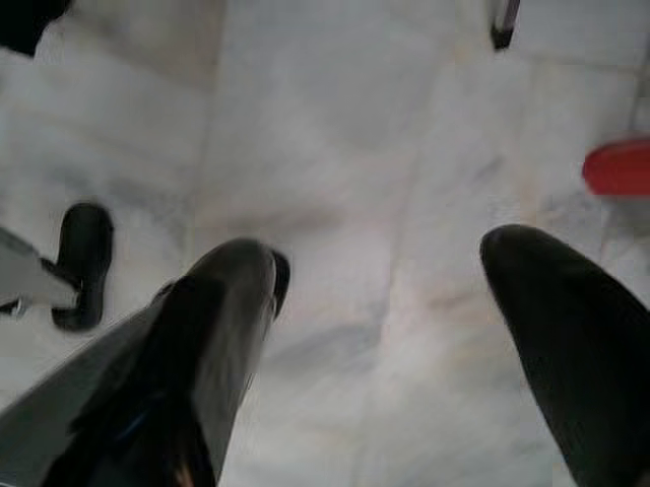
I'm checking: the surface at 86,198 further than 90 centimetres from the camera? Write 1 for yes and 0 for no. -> 0
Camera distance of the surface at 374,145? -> Approximately 62.4 centimetres
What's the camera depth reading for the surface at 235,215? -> Approximately 63.6 centimetres
